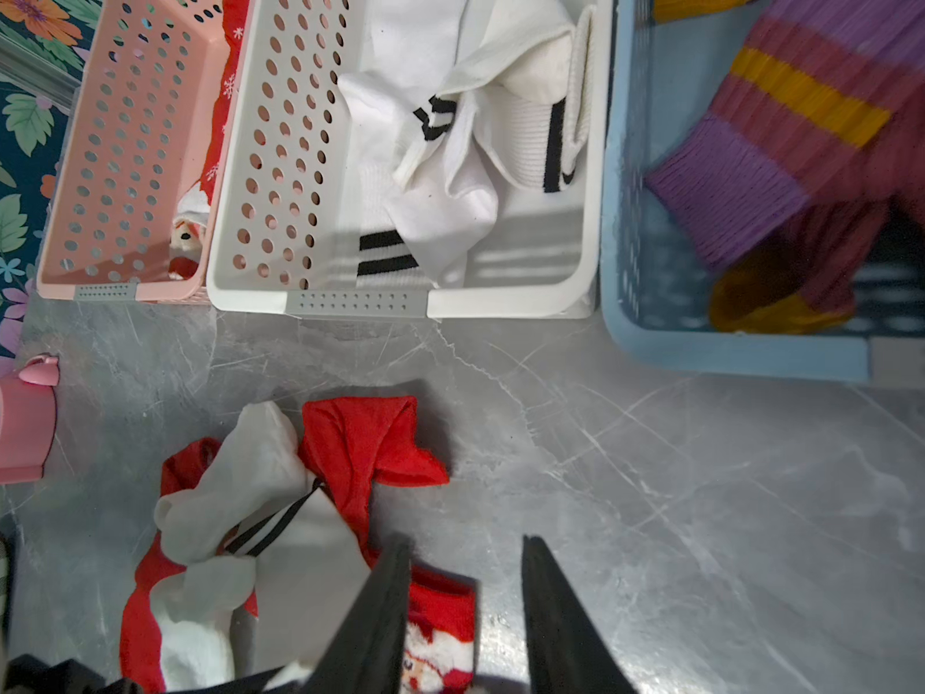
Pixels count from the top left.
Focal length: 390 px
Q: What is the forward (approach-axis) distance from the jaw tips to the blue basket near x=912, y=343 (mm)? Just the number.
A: 24
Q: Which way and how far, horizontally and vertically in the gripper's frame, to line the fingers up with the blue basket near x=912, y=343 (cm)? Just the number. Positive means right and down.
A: (+11.4, -4.3)
